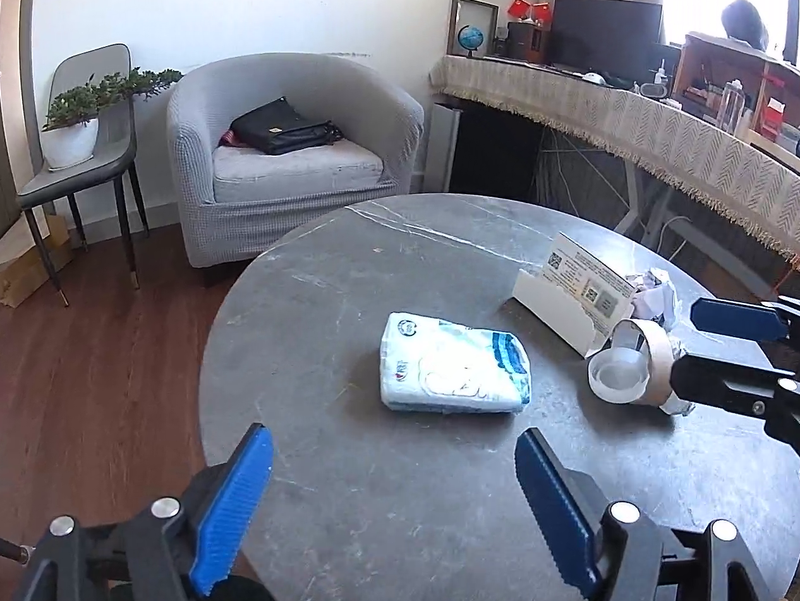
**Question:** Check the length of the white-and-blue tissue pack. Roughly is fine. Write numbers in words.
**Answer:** Eight centimetres

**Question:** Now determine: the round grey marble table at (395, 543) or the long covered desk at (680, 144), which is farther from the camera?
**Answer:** The long covered desk

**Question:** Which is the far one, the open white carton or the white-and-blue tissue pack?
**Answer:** The open white carton

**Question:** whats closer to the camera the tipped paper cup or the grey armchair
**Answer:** The tipped paper cup

